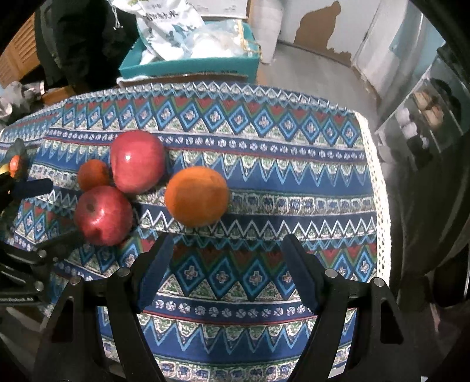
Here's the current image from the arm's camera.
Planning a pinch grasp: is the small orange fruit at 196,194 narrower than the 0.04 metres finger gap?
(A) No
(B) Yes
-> A
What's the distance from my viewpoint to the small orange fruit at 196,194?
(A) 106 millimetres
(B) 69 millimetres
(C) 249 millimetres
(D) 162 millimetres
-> D
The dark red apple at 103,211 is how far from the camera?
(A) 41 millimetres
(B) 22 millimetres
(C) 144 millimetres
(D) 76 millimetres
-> C
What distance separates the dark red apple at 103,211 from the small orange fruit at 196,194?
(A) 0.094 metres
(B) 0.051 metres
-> A
